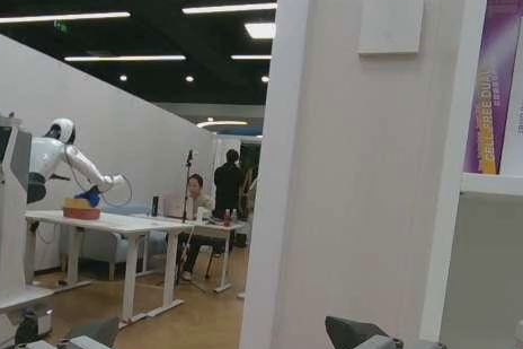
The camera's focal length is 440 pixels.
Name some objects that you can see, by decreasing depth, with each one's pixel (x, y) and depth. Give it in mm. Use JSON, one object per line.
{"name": "blue sofa", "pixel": [111, 249], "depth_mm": 4444}
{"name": "white table", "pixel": [204, 229], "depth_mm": 4410}
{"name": "orange box", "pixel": [73, 208], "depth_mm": 3229}
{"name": "white table", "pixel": [130, 227], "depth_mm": 3213}

